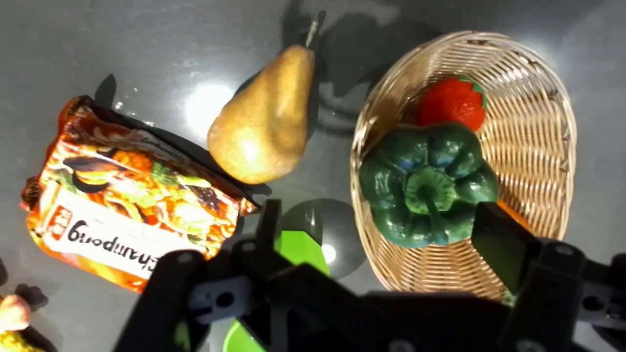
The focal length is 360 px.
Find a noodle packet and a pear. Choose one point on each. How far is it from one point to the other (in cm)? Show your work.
Noodle packet: pixel (137, 195), depth ≈ 27.5 cm
Pear: pixel (266, 120), depth ≈ 23.5 cm
Gap across the image ≈ 11.6 cm
Depth gap = 27.5 − 23.5 = 4.0 cm
Total distance = √(gap across the image² + depth gap²) = √(11.6² + 4.0²) = 12.3 cm
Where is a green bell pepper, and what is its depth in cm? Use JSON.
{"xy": [428, 183], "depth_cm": 20.6}
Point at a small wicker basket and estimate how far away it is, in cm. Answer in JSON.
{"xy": [543, 161], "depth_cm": 27.8}
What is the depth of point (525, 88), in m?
0.25
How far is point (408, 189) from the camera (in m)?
0.21
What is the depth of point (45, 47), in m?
0.27
